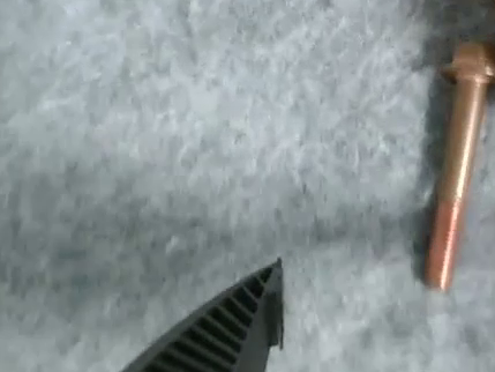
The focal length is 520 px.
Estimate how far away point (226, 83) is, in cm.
17.6
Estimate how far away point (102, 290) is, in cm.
17.8
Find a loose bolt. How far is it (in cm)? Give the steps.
Location: (458, 164)
Endpoints: (424, 274), (479, 42)
Apparent size = sqrt((479 - 424)**2 + (274 - 42)**2) = 238 px
Real size ~ 7.3 cm
Depth = focal length * real size / apparent size = 520 * 7.3 / 238 = 15.9 cm
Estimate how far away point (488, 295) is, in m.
0.167
